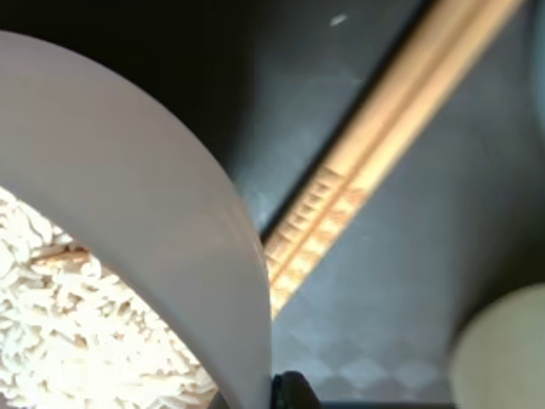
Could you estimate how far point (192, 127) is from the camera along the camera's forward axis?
0.139 m

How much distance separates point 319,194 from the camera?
0.144 meters

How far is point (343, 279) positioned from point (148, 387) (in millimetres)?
64

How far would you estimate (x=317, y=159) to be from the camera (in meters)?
0.146

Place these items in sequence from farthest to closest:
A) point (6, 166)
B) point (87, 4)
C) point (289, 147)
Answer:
point (289, 147) > point (87, 4) > point (6, 166)

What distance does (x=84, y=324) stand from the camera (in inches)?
5.39

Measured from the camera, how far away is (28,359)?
0.455ft

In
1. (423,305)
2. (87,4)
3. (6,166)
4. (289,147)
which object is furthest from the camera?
(423,305)

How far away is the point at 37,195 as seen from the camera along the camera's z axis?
0.204ft

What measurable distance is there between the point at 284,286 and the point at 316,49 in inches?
2.57

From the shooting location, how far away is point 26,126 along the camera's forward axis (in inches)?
2.73

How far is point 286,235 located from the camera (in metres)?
0.151

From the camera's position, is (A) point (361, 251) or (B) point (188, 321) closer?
(B) point (188, 321)

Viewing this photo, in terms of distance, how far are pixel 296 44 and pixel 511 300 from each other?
0.104 metres

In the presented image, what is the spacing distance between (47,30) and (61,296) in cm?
6.2

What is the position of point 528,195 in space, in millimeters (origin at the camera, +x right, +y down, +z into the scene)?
(70, -2, 156)

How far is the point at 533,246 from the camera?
16.6cm

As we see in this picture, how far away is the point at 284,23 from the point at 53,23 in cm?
5.2

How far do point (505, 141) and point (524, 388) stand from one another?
0.207ft

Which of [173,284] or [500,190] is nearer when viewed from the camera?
[173,284]

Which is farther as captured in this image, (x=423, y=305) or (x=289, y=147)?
(x=423, y=305)

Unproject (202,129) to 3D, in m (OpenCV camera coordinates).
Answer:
(-0.017, -0.018, 0.139)

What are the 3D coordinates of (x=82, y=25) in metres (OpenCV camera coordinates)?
(-0.042, -0.040, 0.124)
